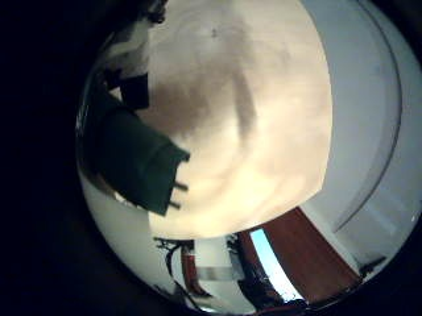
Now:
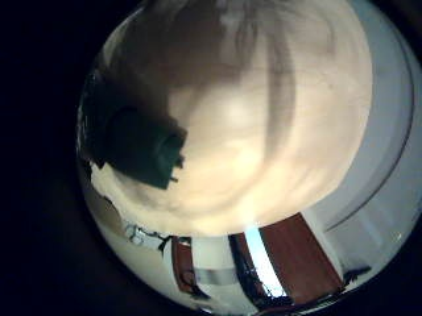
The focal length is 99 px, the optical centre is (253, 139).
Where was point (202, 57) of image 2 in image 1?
[177, 119]
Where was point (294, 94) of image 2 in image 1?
[227, 125]
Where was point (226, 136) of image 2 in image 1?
[196, 152]
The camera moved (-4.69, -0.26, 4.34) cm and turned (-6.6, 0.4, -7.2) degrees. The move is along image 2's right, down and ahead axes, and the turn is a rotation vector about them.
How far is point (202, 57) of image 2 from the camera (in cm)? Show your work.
Match in image 1: (177, 119)
Lens distortion: too large to triangulate
Depth by eye ≈ 2.9 cm
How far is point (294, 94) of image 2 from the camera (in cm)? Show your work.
Match in image 1: (227, 125)
Lens distortion: too large to triangulate
Depth by eye ≈ 5.0 cm
